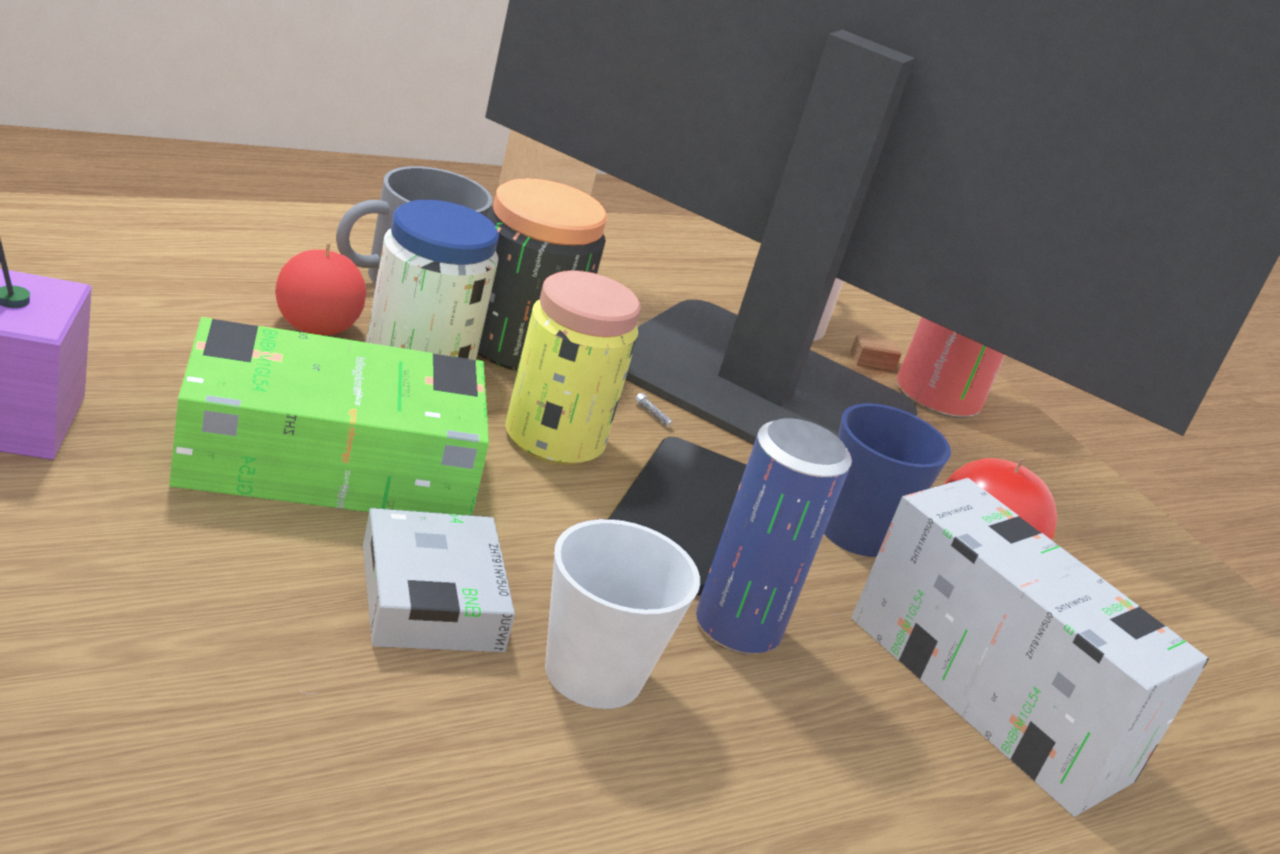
(1) From the camera, how far is the monitor seen at 930,179?
Solution: That's 97 cm.
(2) Let me know the depth of the block seen at 875,353.
Solution: Estimated at 117 cm.
(3) What depth does the camera see the box seen at 329,422 at?
Solution: About 79 cm.
(4) Distance of the jar seen at 434,279 from the lens?
Solution: Roughly 93 cm from the viewpoint.
